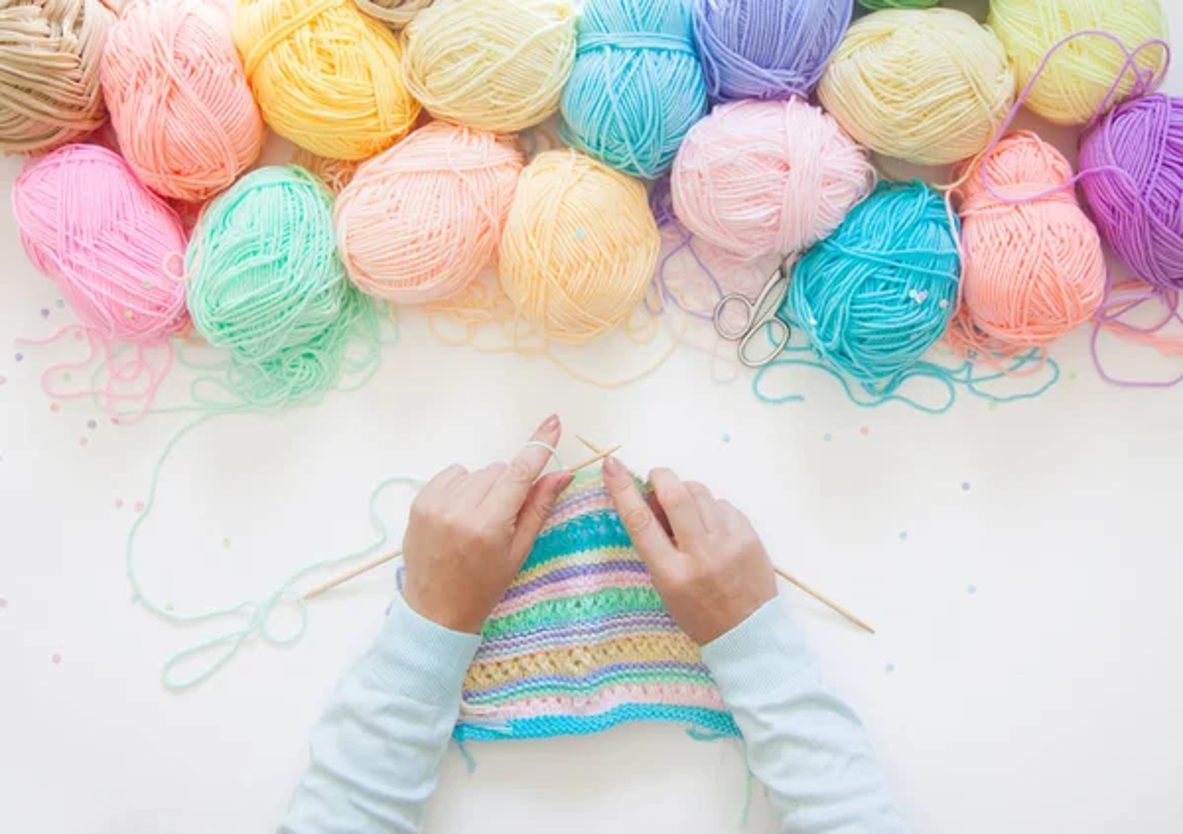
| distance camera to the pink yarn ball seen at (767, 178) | 735 millimetres |
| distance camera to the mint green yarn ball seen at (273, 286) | 748 millimetres |
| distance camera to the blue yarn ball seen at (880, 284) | 747 millimetres |
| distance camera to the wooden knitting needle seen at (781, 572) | 797 millimetres |
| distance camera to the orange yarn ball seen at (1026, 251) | 741 millimetres |
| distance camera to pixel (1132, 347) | 819 millimetres |
